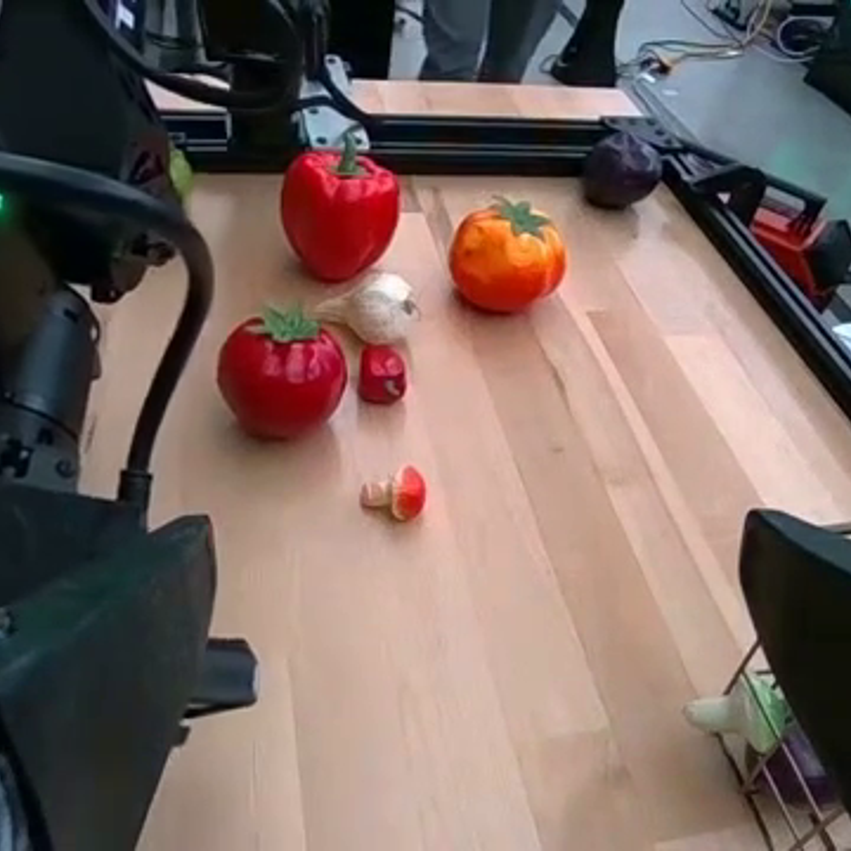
Query: How far to the left or right of where the gripper is pointing is the tomato?
1. 7 centimetres left
2. 7 centimetres right
Result: 1
Query: Which one are the fingertips closer to: the red pepper or the tiny mushroom?
1. the tiny mushroom
2. the red pepper
Result: 1
Query: How far forward of the tool tip is the tomato, along the tool axis?
1. 29 centimetres
2. 6 centimetres
3. 10 centimetres
4. 17 centimetres
Result: 1
